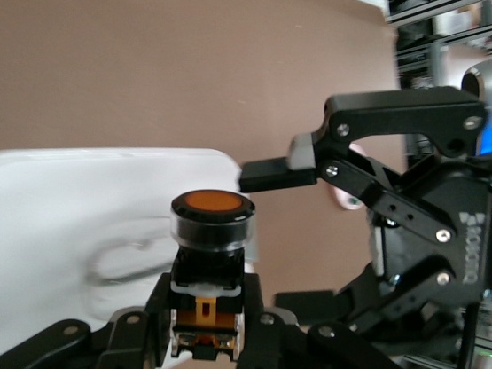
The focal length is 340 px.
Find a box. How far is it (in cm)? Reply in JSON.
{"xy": [58, 197], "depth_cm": 29.7}
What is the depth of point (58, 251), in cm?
29.5
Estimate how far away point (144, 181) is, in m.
0.36
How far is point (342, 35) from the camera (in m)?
0.98
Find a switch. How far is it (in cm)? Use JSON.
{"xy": [212, 224], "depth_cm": 12.6}
